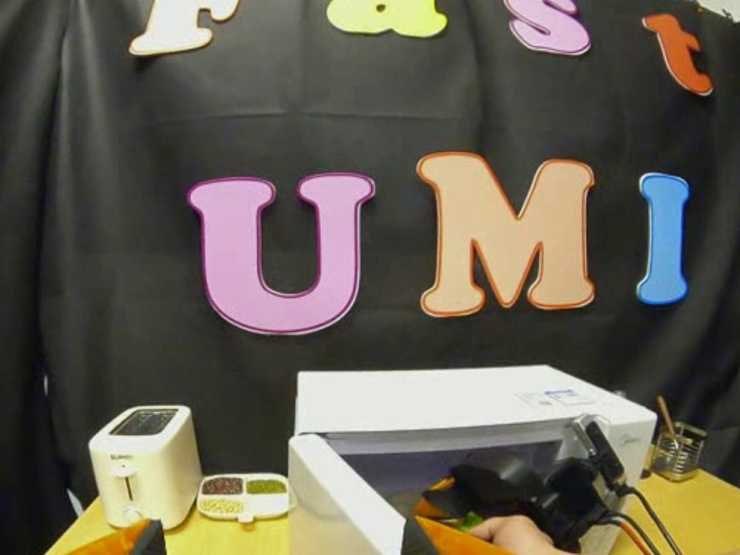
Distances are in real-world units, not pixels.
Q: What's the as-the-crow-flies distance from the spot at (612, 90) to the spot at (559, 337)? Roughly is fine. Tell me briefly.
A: It comes to 633 mm.
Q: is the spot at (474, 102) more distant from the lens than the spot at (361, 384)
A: yes
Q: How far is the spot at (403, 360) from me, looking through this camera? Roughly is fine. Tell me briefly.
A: Close to 824 mm.
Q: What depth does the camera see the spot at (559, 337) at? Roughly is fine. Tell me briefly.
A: Looks like 856 mm.
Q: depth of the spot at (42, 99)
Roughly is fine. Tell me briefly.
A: 703 mm or so.
